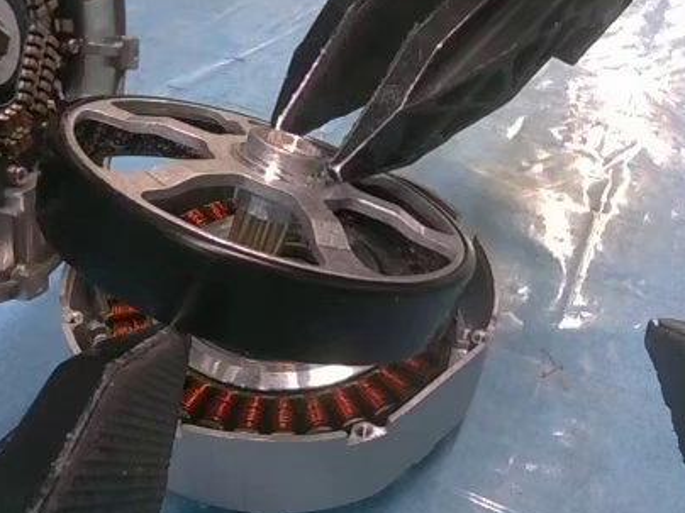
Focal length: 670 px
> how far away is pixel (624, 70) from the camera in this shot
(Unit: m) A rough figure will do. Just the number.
0.34
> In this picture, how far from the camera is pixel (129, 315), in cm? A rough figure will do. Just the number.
14
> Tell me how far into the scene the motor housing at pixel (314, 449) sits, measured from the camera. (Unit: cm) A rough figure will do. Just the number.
12
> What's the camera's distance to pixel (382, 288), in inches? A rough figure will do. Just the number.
4
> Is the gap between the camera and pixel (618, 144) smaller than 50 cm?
Yes
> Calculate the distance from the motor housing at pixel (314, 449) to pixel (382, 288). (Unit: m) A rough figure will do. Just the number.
0.04
